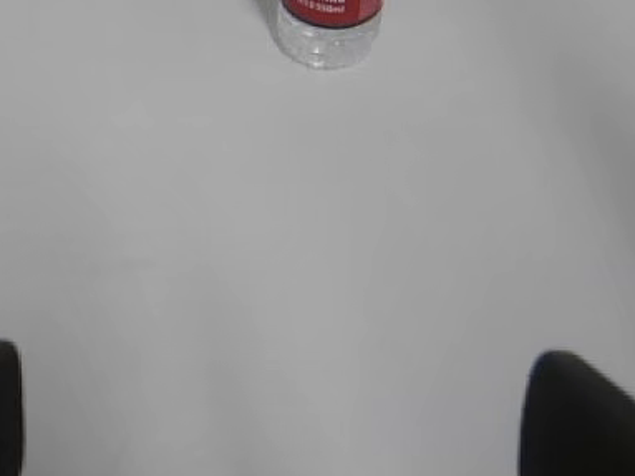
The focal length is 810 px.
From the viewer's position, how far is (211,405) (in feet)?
1.135

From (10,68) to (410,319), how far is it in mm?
269

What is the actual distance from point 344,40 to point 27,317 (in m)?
0.223

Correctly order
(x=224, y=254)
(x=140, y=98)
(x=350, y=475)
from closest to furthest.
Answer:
(x=350, y=475) < (x=224, y=254) < (x=140, y=98)

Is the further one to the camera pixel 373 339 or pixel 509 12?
pixel 509 12

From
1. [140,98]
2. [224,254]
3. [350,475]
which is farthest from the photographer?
[140,98]

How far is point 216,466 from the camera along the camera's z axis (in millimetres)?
332

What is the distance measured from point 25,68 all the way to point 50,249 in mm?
132

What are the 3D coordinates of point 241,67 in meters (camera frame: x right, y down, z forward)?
(-0.044, -0.100, 0.467)

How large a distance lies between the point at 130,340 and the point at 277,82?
17.8 cm

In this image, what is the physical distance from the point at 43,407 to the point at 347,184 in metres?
0.180

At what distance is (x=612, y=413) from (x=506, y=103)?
382mm

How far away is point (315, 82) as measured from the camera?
46.3 cm

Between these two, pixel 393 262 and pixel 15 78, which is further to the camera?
pixel 15 78

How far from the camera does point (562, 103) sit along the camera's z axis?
461mm

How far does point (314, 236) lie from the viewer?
39.9 centimetres

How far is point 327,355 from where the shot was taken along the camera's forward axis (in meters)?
0.363

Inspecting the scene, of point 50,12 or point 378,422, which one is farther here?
point 50,12

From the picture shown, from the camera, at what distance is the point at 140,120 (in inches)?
17.24

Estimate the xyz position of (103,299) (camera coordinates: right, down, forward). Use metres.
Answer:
(-0.098, 0.028, 0.372)

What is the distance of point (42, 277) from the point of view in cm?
37.7

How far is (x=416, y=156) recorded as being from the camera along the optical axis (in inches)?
17.05

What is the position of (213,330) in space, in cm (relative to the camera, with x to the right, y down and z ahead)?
(-4.7, 4.1, 36.6)
